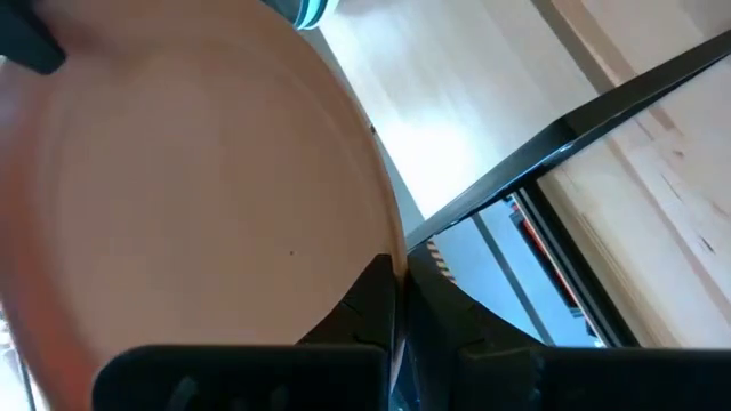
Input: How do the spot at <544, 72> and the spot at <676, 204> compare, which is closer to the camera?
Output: The spot at <544, 72>.
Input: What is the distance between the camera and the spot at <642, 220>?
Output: 31.1 cm.
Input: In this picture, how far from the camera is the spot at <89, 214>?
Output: 15.6 cm.
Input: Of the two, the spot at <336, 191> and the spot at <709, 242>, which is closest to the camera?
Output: The spot at <336, 191>.
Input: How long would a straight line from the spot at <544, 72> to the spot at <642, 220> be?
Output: 21.3 cm.
